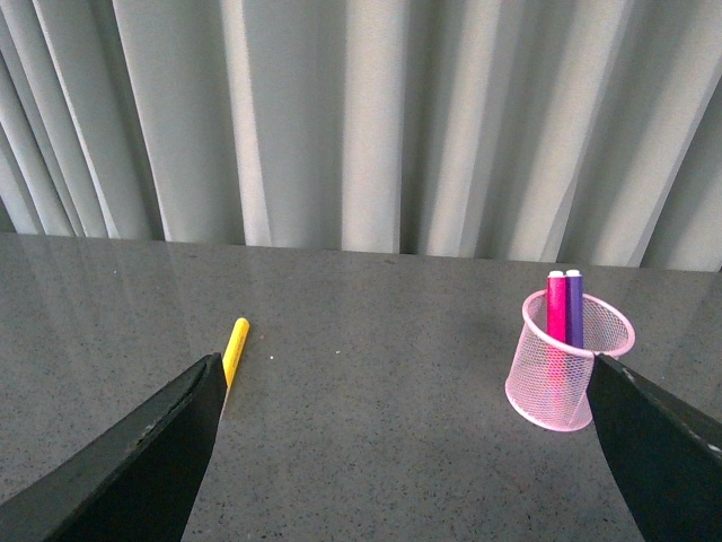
(1) Which way should I jog the tool to line it up with the purple pen, left or right?
Solution: right
(2) Distance the end effector must still advance to draw level with the purple pen, in inches?
Solution: 9.6 inches
